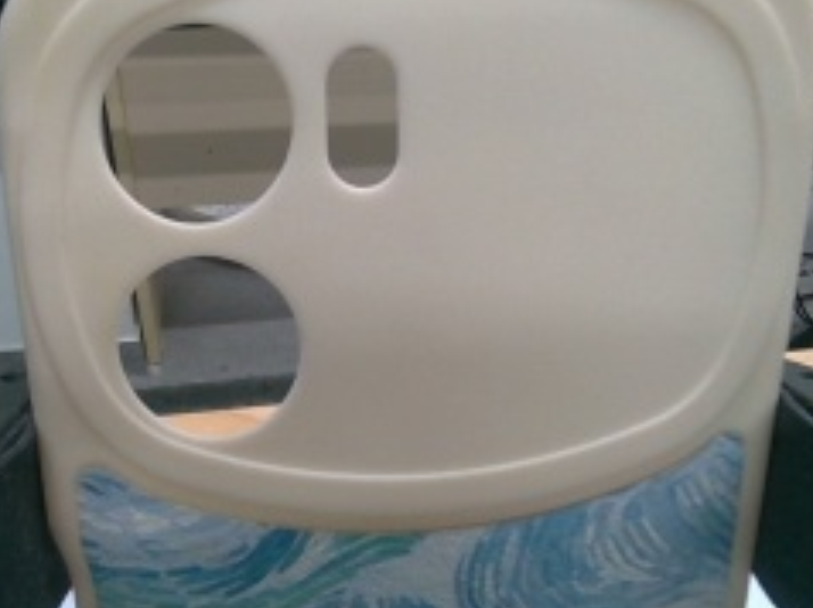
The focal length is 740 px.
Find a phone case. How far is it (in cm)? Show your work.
Position in the image: (404, 346)
Edges: (25, 344), (783, 344)
Size in the image = 783 - 25 = 758 px
Physical size ≈ 7.7 cm
Depth = focal length × physical size / size in the image = 740 × 7.7 / 758 = 7.5 cm
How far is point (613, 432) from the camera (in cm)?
7.5
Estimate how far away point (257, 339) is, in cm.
159.0
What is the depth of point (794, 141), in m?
0.070
